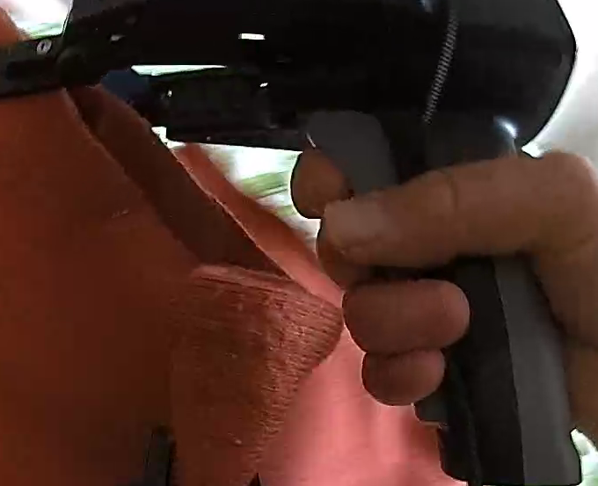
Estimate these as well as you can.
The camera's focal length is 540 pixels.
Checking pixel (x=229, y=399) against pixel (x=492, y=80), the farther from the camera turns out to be pixel (x=492, y=80).
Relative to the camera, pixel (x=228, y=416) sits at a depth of 8.8 centimetres.
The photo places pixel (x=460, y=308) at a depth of 13.0 centimetres.
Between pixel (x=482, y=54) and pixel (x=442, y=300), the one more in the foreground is pixel (x=482, y=54).
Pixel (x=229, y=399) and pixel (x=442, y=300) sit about 6.4 centimetres from each other.
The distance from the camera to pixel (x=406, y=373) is 13.2 centimetres.
